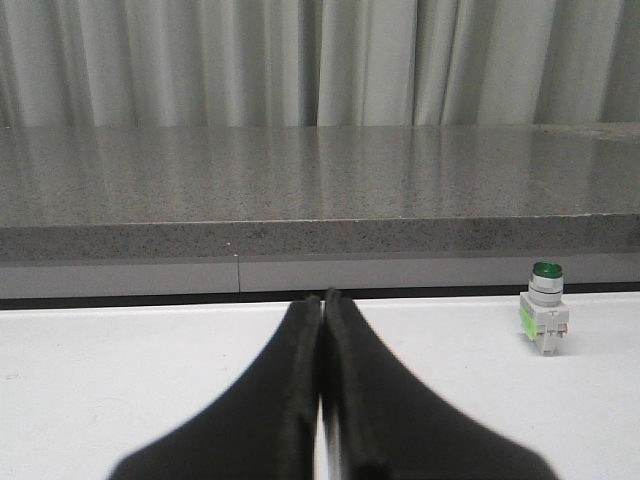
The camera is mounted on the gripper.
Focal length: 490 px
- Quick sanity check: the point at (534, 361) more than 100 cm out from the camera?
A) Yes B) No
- B
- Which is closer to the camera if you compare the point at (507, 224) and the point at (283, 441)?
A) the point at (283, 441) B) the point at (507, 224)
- A
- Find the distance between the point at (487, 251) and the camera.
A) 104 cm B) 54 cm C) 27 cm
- B
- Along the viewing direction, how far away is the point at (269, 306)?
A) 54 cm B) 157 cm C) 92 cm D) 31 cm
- A
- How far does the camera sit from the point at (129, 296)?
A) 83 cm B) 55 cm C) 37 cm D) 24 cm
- B
